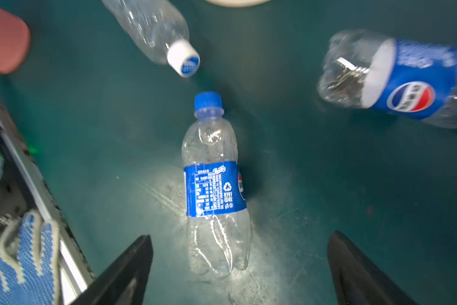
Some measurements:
If I want the fingers aimed exactly at the blue label at pixel [410, 83], how do I shift them without going forward (metres)?
right: 0.133, up: 0.051
remaining end effector advance to the blue label at pixel [410, 83] (metres)? Leave out the unit.
0.095
